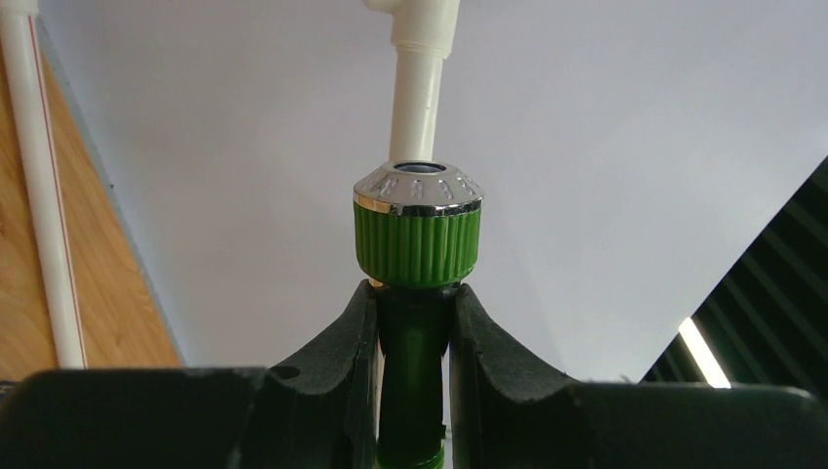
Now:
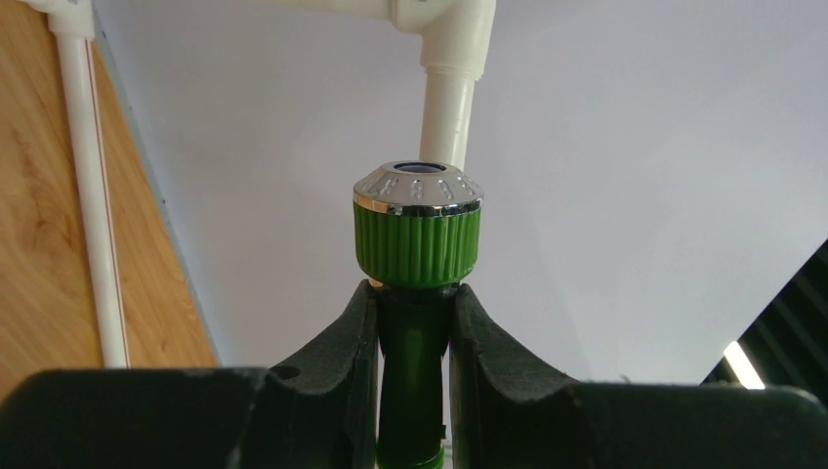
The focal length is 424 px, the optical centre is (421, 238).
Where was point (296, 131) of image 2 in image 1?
[255, 111]
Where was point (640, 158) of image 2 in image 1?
[604, 140]
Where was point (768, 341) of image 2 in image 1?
[719, 317]
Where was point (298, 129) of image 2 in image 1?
[257, 109]
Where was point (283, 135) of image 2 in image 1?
[242, 115]
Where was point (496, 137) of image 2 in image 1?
[463, 118]
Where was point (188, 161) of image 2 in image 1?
[138, 143]
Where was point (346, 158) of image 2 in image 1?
[309, 140]
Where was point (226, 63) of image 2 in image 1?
[176, 36]
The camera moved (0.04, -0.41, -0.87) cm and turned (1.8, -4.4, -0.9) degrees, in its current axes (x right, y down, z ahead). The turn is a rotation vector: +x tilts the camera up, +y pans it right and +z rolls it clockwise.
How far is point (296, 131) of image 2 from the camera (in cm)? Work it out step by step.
Same point in image 1: (255, 111)
Lens distortion: small
Corrected for the turn = (255, 111) rotated by (-1.8, 4.4, 0.9) degrees = (295, 126)
Shift in y = 126 - 131 = -5 px, too small to triangulate
Depth ≈ 53.9 cm
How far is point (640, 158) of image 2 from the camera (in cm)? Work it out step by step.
Same point in image 1: (604, 140)
Lens distortion: small
Corrected for the turn = (604, 140) rotated by (-1.8, 4.4, 0.9) degrees = (644, 154)
Shift in x = 644 - 640 = 4 px, too small to triangulate
Depth ≈ 53.6 cm
